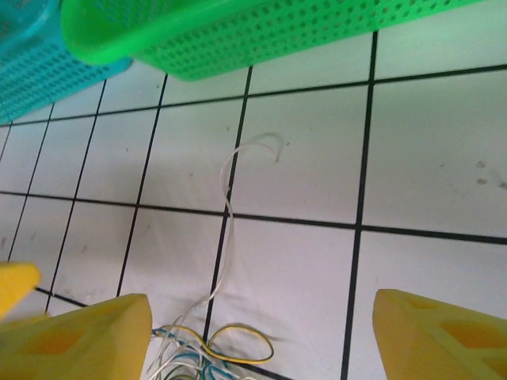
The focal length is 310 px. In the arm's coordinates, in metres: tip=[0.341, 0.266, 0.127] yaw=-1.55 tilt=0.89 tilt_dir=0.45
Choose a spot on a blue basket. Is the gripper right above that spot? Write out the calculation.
Blue basket: pixel (40, 73)
Going straight down, the gripper lands at: (346, 302)
Gap right in the image ≈ -0.274 m
Gap up in the image ≈ 0.230 m
Image right, in the arm's axes = (cos(yaw), sin(yaw)) = (cos(-1.55), sin(-1.55)) = (0.021, -1.000)
Image up, in the arm's axes = (-sin(yaw), cos(yaw)) = (1.000, 0.021)
Move = gap right × image right + gap up × image up = -0.274 × (0.021, -1.000) + 0.230 × (1.000, 0.021) = (0.224, 0.279) m
Goal = tip + move = (0.341, 0.266) + (0.224, 0.279) = (0.565, 0.545) m
Distance to move = √(0.224² + 0.279²) = 0.358 m
Lined up (within 0.02 m)? 0.358 ≥ 0.02, so no
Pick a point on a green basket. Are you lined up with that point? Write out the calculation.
Green basket: pixel (191, 39)
Going straight down, the gripper lands at: (346, 302)
Gap right in the image ≈ -0.069 m
Gap up in the image ≈ 0.172 m
Image right, in the arm's axes = (cos(yaw), sin(yaw)) = (cos(-1.55), sin(-1.55)) = (0.021, -1.000)
Image up, in the arm's axes = (-sin(yaw), cos(yaw)) = (1.000, 0.021)
Move = gap right × image right + gap up × image up = -0.069 × (0.021, -1.000) + 0.172 × (1.000, 0.021) = (0.171, 0.073) m
Goal = tip + move = (0.341, 0.266) + (0.171, 0.073) = (0.512, 0.339) m
Distance to move = √(0.171² + 0.073²) = 0.186 m
Lined up (within 0.02 m)? 0.186 ≥ 0.02, so no
